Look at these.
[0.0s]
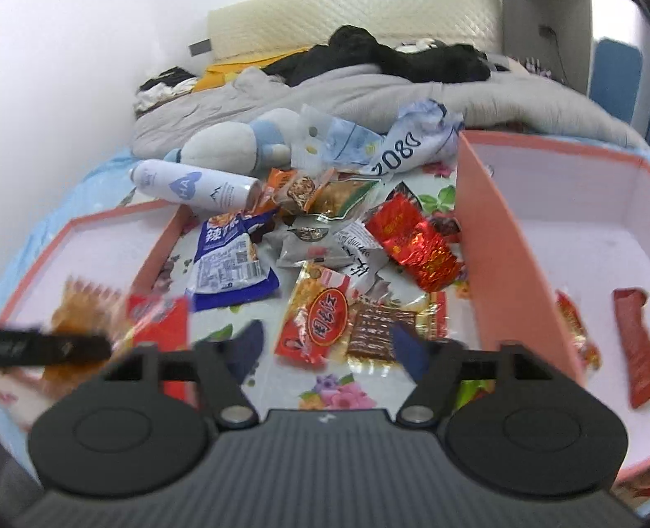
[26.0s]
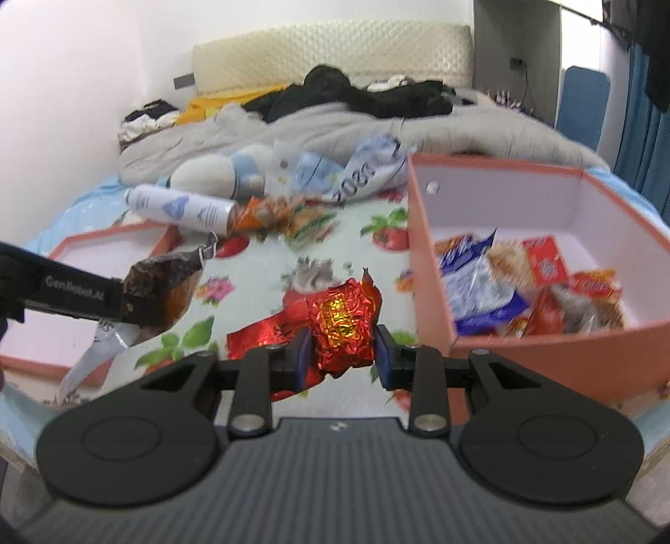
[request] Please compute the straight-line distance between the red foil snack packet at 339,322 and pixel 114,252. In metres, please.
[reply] I'd say 0.554 m.
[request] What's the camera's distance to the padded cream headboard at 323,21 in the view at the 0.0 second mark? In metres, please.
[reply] About 1.382 m from the camera.
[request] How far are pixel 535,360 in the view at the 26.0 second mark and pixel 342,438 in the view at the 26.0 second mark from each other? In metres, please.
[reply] Approximately 0.144 m.
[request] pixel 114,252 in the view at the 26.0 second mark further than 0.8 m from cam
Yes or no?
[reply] No
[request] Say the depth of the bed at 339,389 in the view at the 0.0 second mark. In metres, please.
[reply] I'd estimate 0.229 m.
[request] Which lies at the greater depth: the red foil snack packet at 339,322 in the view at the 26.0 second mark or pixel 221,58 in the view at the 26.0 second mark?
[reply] Pixel 221,58 in the view at the 26.0 second mark, by depth.
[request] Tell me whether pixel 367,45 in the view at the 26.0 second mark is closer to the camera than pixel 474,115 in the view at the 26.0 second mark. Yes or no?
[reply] No
